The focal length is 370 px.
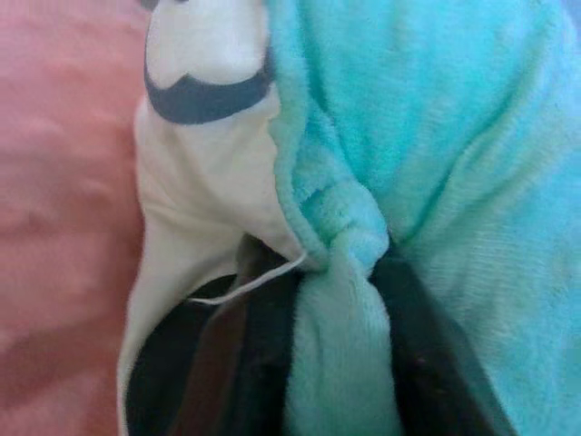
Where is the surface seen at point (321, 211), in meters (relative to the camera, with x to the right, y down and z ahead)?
(0.005, -0.001, 0.066)

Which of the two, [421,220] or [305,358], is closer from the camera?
[305,358]

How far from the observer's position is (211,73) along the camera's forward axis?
0.233 feet

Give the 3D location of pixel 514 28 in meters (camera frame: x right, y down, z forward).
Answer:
(0.046, -0.040, 0.078)

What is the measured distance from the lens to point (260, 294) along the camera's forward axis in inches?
2.42

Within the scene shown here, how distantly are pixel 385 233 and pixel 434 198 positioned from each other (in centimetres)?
2.1

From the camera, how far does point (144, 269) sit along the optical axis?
112 mm

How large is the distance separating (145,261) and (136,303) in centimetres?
1.3

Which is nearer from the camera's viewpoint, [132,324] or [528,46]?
[528,46]

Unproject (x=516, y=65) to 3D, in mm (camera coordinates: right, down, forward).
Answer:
(47, -33, 78)

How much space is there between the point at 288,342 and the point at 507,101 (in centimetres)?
6.8

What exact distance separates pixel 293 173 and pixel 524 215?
0.049 m

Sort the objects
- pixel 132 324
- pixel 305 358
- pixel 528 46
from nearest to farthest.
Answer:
pixel 305 358 → pixel 528 46 → pixel 132 324

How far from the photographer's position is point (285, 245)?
66 millimetres

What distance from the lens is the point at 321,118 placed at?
72 millimetres

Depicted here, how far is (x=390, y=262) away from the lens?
0.066 metres

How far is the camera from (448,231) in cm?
8.0

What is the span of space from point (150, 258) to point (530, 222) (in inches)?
3.92

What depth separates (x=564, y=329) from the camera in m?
0.074

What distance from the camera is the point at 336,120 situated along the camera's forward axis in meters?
0.075

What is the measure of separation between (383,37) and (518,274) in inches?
2.13

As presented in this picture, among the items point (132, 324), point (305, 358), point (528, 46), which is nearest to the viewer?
point (305, 358)

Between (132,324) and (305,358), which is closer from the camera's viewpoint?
(305,358)
